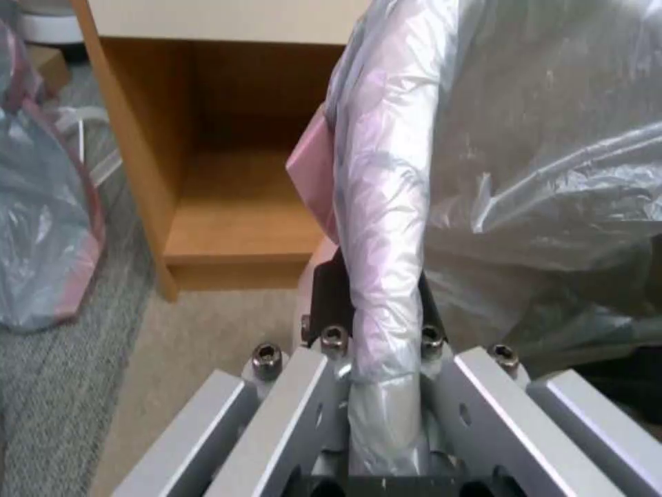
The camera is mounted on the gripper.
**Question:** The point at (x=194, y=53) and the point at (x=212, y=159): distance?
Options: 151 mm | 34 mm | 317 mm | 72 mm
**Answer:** 151 mm

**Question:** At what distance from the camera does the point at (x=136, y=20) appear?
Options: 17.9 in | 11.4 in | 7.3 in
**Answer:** 11.4 in

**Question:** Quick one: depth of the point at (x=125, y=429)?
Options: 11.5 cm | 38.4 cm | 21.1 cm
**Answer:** 38.4 cm

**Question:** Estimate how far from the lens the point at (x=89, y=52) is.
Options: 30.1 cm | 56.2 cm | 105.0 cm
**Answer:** 30.1 cm

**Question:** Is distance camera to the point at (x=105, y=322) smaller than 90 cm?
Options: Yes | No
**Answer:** Yes

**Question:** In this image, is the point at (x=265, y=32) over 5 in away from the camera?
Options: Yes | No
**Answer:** Yes

